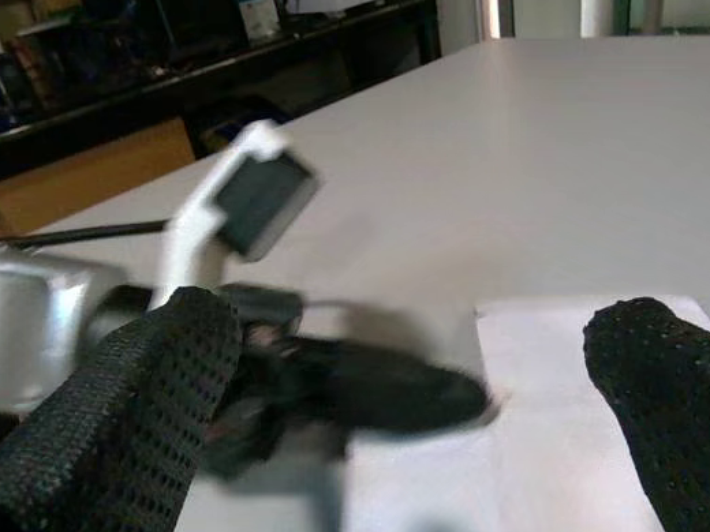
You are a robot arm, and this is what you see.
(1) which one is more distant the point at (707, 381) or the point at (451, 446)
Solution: the point at (451, 446)
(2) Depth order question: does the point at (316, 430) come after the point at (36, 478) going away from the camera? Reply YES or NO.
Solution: YES
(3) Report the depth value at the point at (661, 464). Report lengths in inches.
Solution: about 3.1 inches
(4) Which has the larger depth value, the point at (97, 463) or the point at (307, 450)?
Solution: the point at (307, 450)
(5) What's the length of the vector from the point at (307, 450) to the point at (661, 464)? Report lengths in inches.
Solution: about 6.0 inches
